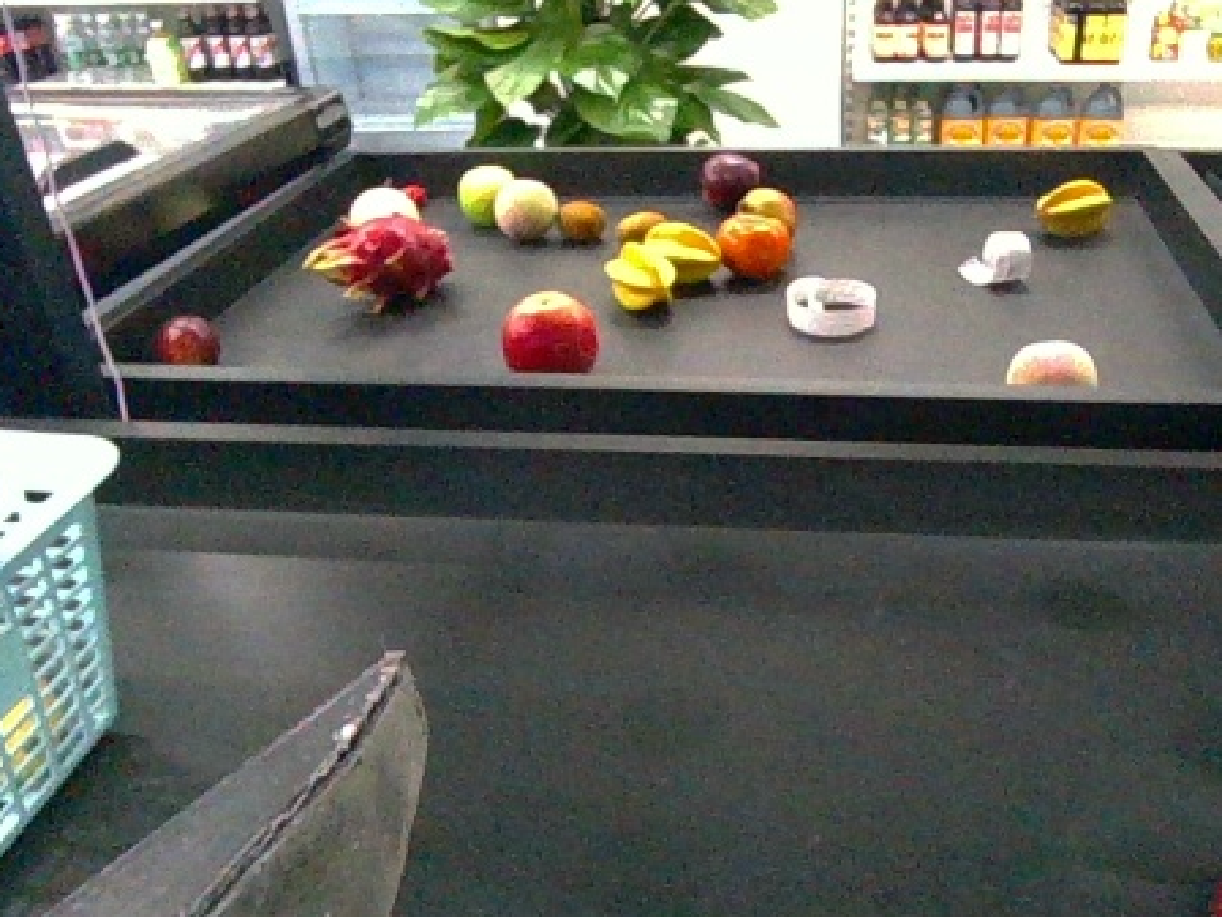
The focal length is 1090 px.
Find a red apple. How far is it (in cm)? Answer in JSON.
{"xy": [551, 327], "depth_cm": 103.4}
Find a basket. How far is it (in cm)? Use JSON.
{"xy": [1, 695], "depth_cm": 56.0}
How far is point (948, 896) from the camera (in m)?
0.569
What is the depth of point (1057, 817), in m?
0.609
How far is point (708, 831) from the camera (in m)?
0.609
